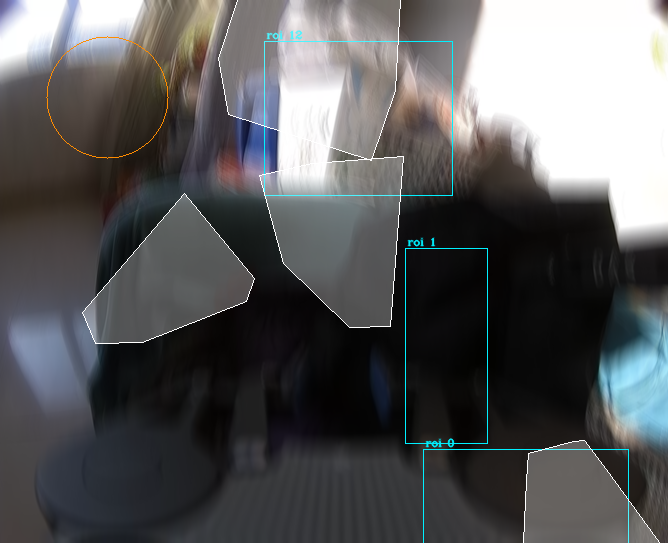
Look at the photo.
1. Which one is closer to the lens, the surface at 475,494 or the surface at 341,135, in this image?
the surface at 475,494
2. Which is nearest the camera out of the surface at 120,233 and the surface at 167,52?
the surface at 120,233
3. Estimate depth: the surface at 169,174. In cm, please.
122.1 centimetres
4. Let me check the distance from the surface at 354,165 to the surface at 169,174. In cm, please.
120.4 centimetres
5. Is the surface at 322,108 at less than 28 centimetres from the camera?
no
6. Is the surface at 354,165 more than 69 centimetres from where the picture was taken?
no
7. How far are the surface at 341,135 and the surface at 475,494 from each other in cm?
41.1 centimetres
